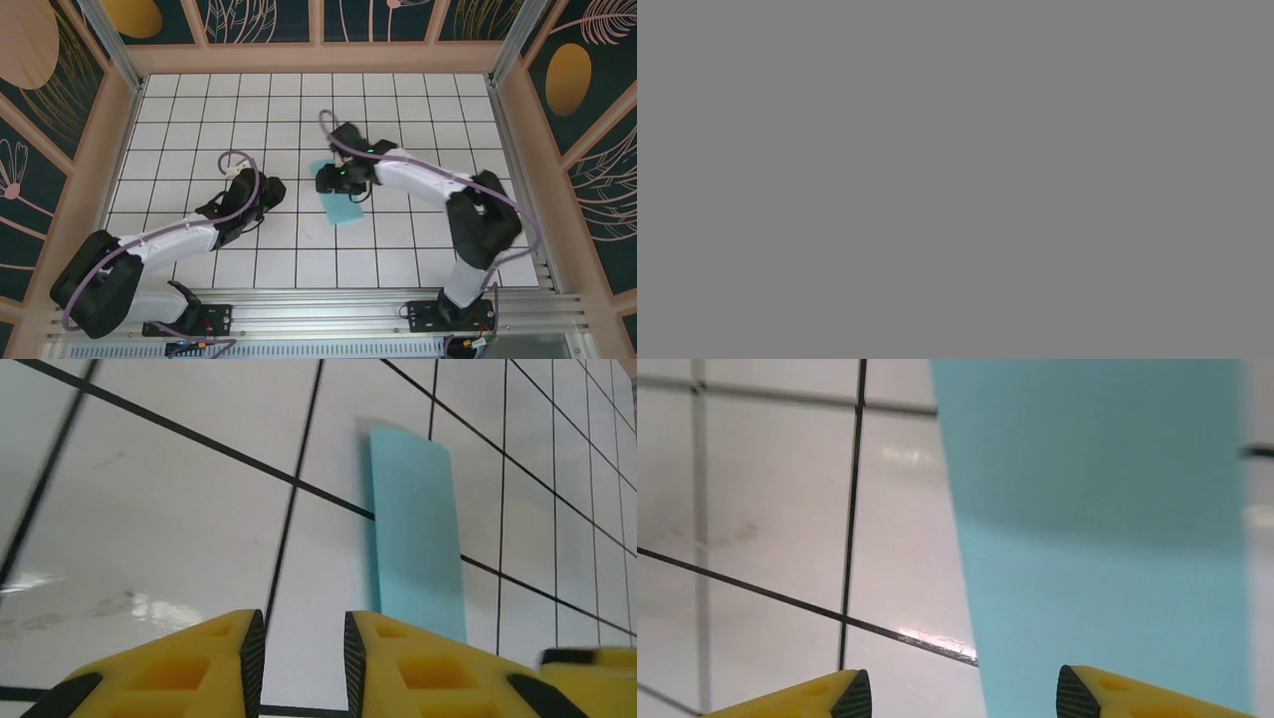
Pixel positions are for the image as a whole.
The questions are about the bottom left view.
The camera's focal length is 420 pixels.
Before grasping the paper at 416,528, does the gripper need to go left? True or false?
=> False.
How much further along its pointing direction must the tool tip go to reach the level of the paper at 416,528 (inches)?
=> 5.8 in.
